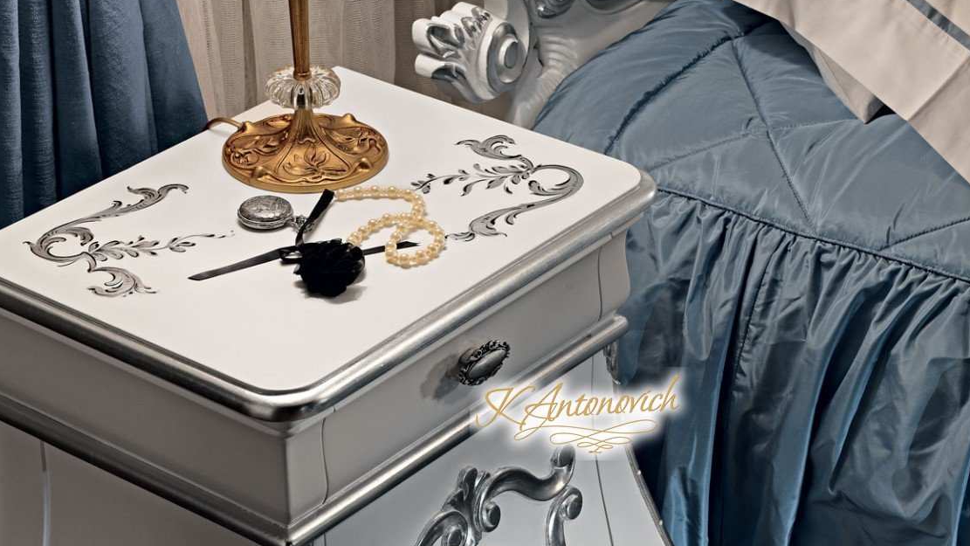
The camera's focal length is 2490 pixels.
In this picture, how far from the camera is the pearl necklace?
Along the camera's viewing axis, the pearl necklace is 6 feet out.
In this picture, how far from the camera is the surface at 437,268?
Along the camera's viewing axis, the surface at 437,268 is 6 feet out.
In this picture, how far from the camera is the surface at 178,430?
Along the camera's viewing axis, the surface at 178,430 is 6 feet out.
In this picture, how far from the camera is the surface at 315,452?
Along the camera's viewing axis, the surface at 315,452 is 6 feet out.
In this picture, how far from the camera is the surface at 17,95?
Along the camera's viewing axis, the surface at 17,95 is 7 feet out.
